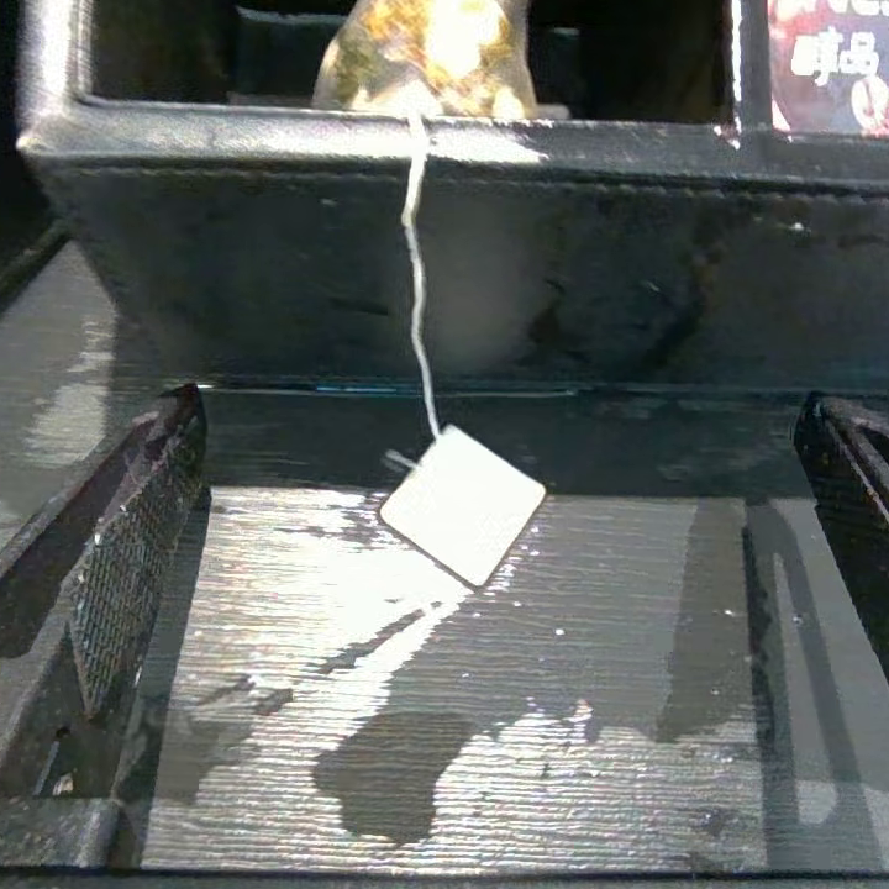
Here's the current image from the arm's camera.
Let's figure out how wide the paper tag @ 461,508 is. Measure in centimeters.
2.1 cm.
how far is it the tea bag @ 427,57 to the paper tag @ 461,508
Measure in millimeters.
71 mm.
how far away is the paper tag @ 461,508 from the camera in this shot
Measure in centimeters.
13.7 cm.
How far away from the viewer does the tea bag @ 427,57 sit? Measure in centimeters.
12.1 cm.
